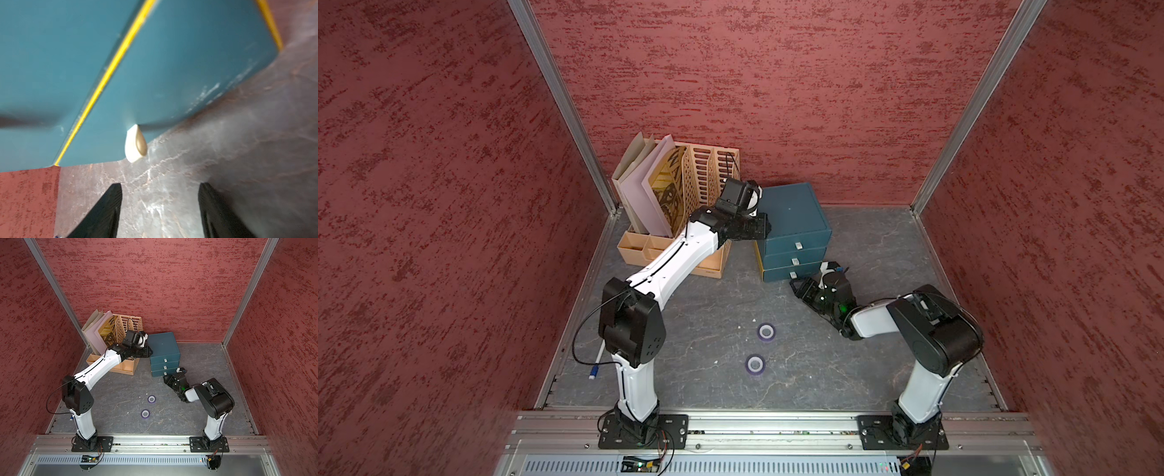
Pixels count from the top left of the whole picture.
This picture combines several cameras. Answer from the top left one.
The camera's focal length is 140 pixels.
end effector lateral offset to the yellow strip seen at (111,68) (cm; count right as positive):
-2
